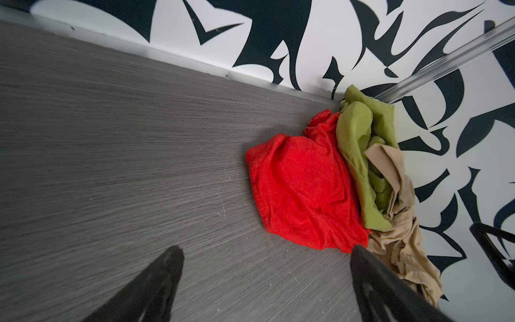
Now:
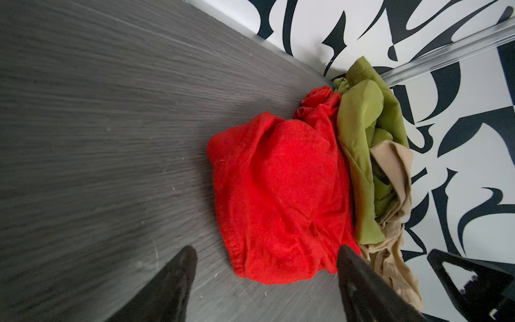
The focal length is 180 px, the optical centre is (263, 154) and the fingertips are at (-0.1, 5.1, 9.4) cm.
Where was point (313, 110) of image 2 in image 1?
[315, 128]
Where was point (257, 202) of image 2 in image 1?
[276, 189]
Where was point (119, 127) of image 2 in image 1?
[205, 147]
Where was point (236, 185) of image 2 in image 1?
[262, 177]
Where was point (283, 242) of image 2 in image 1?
[297, 217]
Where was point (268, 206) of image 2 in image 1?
[284, 192]
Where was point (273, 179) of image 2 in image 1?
[286, 174]
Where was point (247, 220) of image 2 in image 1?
[270, 197]
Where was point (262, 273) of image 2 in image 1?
[282, 230]
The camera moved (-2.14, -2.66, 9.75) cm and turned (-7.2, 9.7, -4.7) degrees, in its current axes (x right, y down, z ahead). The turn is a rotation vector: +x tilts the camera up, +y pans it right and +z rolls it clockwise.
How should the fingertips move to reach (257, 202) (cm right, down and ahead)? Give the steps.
In image 1: (276, 189)
Lens distortion: small
With the camera's turn undone = (276, 189) rotated by (7.2, -9.7, 4.7) degrees = (244, 166)
Shift in y = 166 - 202 = -36 px
Pixels from centre = 166 - 154 = 12 px
Depth = (focal length × move down - pixels from centre × move ahead) / shift = (180 × (-2.66) - 12 × 9.75) / (-36) = (-478.8 - 117) / (-36) = -595.8 / (-36) = 16.5 cm
Right of the camera ≈ -0.6 cm
Down from the camera ≈ 4.2 cm
Offset = (right, down, depth) - fingertips = (-0.6, 4.2, 16.5) - (-0.1, 5.1, 9.4) = (-0.5, -0.9, 7.1) cm
Would the fingertips close on that exact spot? no
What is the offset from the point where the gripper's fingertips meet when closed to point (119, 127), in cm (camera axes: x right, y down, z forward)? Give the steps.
In image 1: (205, 147)
Lens distortion: small
With the camera's turn undone = (205, 147) rotated by (7.2, -9.7, 4.7) degrees = (170, 116)
Shift in x = 170 - 119 = 51 px
Pixels from centre = 170 - 263 = -93 px
Depth = (focal length × move right - pixels from centre × move ahead) / shift = (180 × (-2.14) - (-93) × 9.75) / 51 = (-385.2 - (-906.75)) / 51 = 521.55 / 51 = 10.2 cm
Right of the camera = (x - centre x) × depth / focal length = (119 - 263) × 10.2 / 180 = -8.2 cm
Down from the camera = (y - centre y) × depth / focal length = (127 - 154) × 10.2 / 180 = -1.5 cm
Offset = (right, down, depth) - fingertips = (-8.2, -1.5, 10.2) - (-0.1, 5.1, 9.4) = (-8.1, -6.6, 0.8) cm
Would the fingertips close on that exact spot? no
